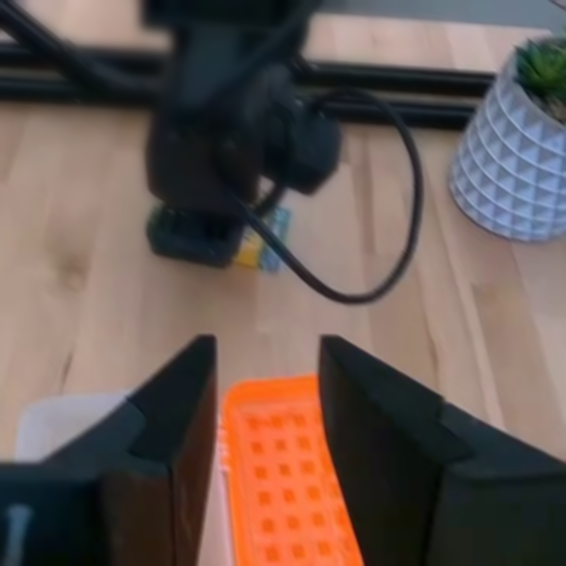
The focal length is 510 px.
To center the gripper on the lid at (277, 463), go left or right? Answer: right
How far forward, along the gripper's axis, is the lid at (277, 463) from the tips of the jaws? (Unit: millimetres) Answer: 189 millimetres
